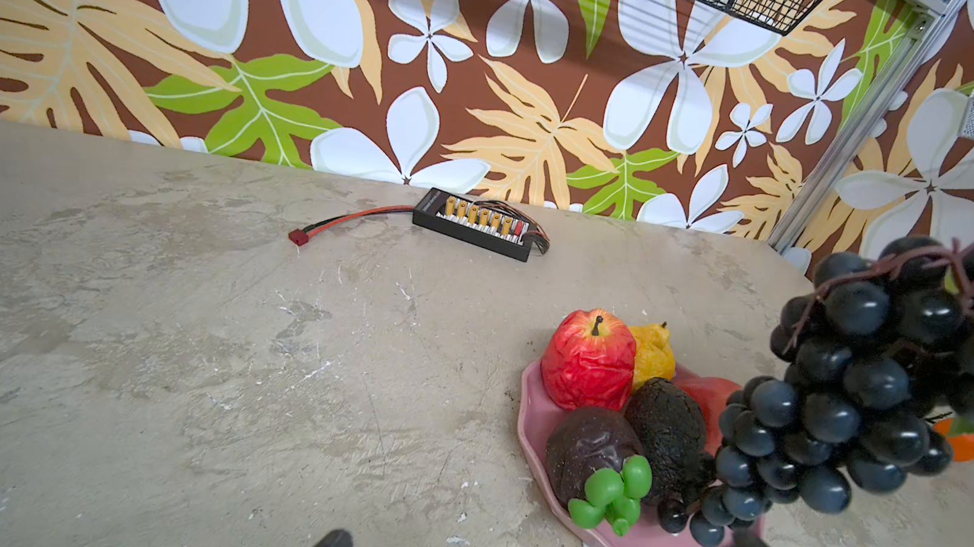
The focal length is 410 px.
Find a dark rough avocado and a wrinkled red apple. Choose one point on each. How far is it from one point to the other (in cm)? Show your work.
Dark rough avocado: pixel (661, 411), depth: about 27.1 cm
Wrinkled red apple: pixel (589, 358), depth: about 27.6 cm
Offset in the image plane: about 5.8 cm
Depth offset = 27.6 - 27.1 = 0.5 cm
Total distance = sqrt(offset in the image plane^2 + depth offset^2) = sqrt(5.8^2 + 0.5^2) = 5.8 cm
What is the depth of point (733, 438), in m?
0.182
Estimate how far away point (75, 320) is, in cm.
26.4
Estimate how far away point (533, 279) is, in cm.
45.7
